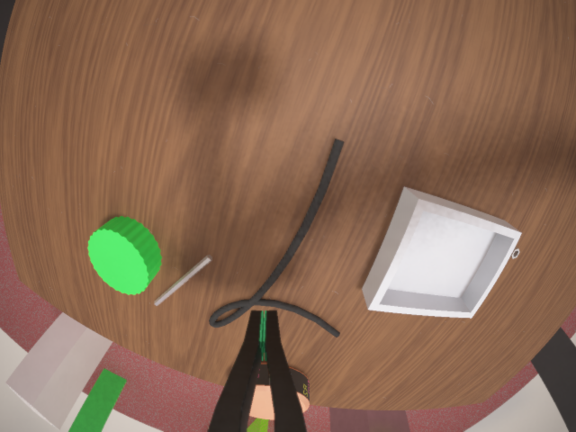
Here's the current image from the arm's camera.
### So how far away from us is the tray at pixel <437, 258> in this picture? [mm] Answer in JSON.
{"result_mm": 173}

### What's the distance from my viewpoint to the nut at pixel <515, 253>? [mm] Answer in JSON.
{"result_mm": 171}

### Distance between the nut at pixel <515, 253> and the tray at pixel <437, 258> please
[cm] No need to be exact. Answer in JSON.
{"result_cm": 9}

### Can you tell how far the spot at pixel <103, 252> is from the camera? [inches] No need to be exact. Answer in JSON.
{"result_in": 6}

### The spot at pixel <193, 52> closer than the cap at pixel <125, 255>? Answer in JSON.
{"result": true}

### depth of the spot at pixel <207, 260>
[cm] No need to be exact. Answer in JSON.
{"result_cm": 18}

